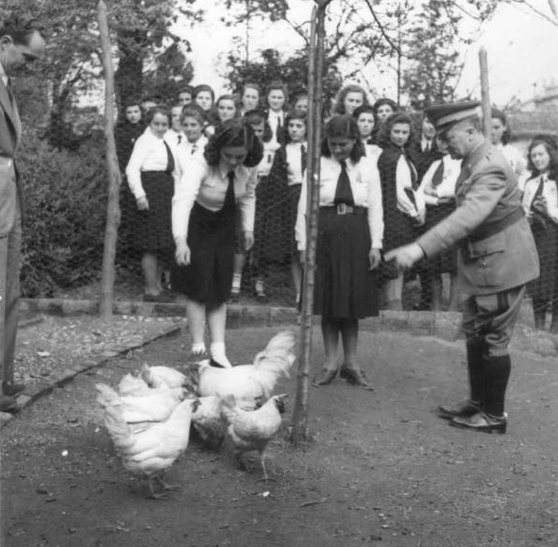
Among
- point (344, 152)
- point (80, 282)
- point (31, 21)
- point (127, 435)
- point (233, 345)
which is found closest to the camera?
point (127, 435)

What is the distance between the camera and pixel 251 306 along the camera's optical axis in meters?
8.16

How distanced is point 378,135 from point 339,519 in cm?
479

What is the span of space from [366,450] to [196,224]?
1977 millimetres

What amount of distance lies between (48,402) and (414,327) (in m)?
3.58

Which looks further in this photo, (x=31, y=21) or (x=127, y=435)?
(x=31, y=21)

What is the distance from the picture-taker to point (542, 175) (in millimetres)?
8162

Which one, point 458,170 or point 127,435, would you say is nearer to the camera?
point 127,435

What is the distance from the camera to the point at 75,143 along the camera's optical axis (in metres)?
9.53

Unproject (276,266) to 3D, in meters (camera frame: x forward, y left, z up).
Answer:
(8.47, 0.03, 0.06)

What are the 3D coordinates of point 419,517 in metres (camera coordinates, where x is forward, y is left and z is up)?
(4.09, -0.64, -1.10)

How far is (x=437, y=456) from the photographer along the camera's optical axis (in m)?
4.92

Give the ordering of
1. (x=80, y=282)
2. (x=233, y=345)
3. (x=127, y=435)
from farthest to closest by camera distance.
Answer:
(x=80, y=282) → (x=233, y=345) → (x=127, y=435)

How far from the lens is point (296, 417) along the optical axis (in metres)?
4.83

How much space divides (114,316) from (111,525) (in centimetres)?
442

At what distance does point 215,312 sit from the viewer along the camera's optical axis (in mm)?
6168

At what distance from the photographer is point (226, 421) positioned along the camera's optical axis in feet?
14.9

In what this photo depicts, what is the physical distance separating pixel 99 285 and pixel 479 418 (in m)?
4.61

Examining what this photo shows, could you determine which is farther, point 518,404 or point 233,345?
point 233,345

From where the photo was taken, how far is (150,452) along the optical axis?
13.0ft

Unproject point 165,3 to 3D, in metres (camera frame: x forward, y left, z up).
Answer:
(10.08, 1.27, 3.02)

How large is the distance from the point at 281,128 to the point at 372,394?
314cm

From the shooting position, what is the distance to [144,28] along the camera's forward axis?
10.2 metres
